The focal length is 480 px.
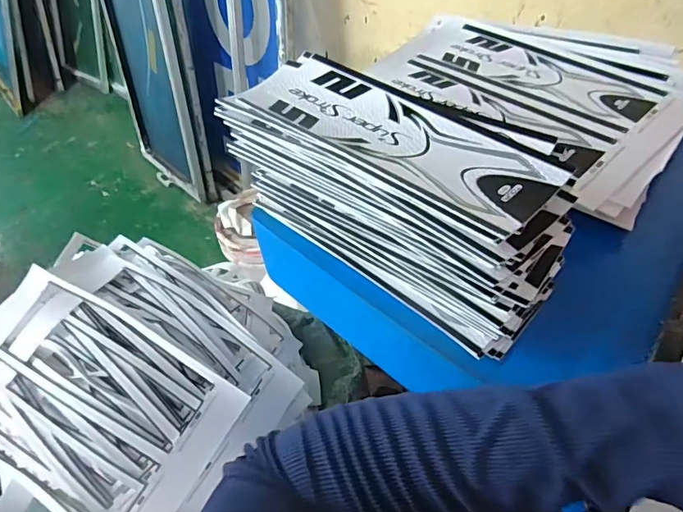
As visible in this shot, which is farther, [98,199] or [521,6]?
[98,199]

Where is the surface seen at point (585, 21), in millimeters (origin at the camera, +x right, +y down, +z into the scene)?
(533, -510, 1051)

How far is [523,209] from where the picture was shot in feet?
1.036

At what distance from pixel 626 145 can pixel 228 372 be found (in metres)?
0.559

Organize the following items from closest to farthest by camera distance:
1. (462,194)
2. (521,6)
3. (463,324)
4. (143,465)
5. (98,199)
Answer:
(462,194)
(463,324)
(143,465)
(521,6)
(98,199)

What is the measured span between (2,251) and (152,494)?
6.716 ft

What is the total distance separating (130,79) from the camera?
2.155m

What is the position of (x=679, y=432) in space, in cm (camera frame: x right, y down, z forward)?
(12.7, 6.6, 18.1)

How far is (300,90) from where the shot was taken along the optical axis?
44.3 cm

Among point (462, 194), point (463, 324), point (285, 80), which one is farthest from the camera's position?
point (285, 80)

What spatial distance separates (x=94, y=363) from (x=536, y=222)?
57.2cm

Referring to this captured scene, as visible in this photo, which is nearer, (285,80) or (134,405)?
(285,80)

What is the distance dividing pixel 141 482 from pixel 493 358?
468mm

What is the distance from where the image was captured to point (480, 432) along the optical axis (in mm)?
232

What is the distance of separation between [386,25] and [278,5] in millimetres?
344

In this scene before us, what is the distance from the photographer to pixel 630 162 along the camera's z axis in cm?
45.3

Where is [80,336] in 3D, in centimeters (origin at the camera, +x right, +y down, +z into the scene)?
(-35.0, 10.7, 64.7)

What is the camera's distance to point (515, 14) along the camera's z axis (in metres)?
1.142

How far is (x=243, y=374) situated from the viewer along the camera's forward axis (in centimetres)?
69.0

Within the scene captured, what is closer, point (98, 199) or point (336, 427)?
point (336, 427)

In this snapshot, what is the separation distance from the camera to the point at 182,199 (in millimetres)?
2189

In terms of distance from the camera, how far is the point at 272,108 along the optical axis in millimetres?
425

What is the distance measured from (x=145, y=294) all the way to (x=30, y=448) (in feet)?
0.776
